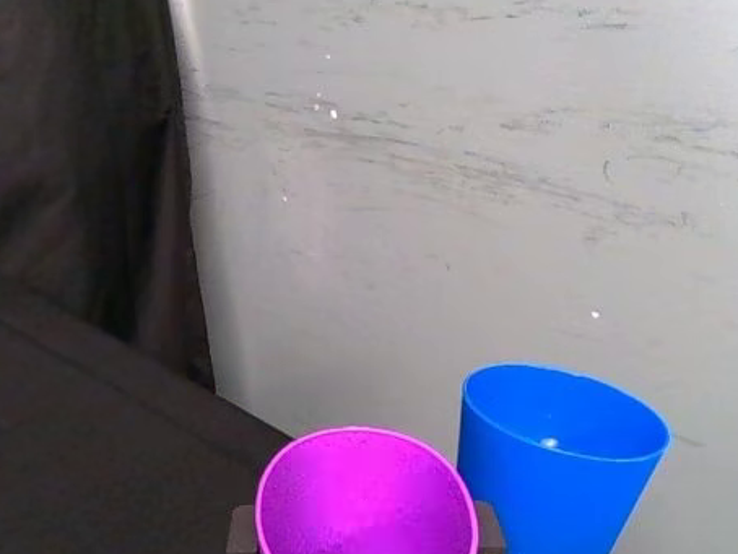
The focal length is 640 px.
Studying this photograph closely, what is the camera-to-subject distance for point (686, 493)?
1.884 feet

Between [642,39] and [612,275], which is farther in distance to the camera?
[612,275]

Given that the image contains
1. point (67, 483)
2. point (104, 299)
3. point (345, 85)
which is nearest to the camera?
point (67, 483)

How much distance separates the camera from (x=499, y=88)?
22.75 inches

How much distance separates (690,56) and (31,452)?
0.552 metres

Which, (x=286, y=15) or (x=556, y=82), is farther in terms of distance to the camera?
(x=286, y=15)

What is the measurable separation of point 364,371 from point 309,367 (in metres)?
0.108

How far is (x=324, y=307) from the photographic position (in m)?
0.820

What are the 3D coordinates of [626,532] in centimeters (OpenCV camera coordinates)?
(25.1, 25.0, 62.9)

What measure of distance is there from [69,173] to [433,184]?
44.5 centimetres

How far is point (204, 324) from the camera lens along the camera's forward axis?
0.908 m

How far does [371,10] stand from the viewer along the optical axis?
642mm

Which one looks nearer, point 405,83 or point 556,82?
point 556,82

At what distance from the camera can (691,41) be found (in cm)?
47.5

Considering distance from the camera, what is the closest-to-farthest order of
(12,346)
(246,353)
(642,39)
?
1. (642,39)
2. (12,346)
3. (246,353)

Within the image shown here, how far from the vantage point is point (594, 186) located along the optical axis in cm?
54.8

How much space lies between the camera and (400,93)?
0.646 m

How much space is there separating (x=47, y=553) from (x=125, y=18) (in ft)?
2.098

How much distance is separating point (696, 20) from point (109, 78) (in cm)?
62.2

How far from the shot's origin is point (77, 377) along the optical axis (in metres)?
0.536

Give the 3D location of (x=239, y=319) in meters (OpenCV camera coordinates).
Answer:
(-0.196, 0.064, 0.956)

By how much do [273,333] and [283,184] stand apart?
22.6 cm

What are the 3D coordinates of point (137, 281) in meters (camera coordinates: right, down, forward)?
(-0.319, 0.006, 0.859)
